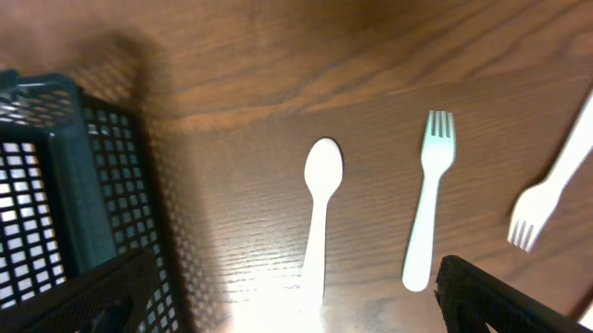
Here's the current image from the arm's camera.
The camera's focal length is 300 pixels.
[request] To get the fork located at (437, 155) farther from the gripper, should someone slide it left or right in the camera image?
[reply] Right
[request] Tapping the white spoon located at (324, 167) on its right side as the camera sees it: will that move the white spoon located at (324, 167) away from the fork located at (437, 155)?
[reply] Yes
